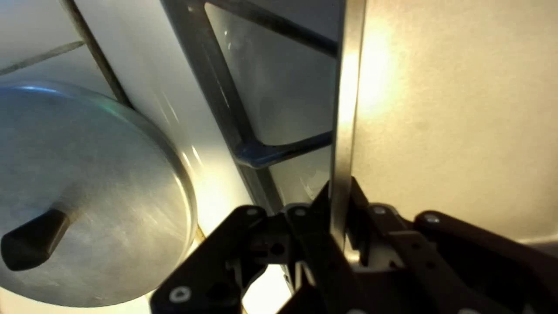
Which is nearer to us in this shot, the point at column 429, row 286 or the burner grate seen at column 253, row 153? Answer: The point at column 429, row 286
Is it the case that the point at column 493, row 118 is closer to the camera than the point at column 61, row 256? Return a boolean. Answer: True
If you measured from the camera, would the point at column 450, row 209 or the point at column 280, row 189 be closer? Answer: The point at column 450, row 209
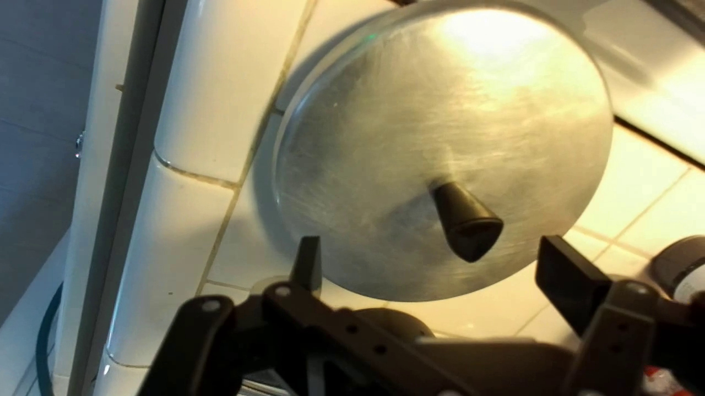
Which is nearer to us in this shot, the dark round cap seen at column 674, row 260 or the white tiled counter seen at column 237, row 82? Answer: The white tiled counter
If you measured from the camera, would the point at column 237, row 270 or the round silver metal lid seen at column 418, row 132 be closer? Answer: The round silver metal lid seen at column 418, row 132
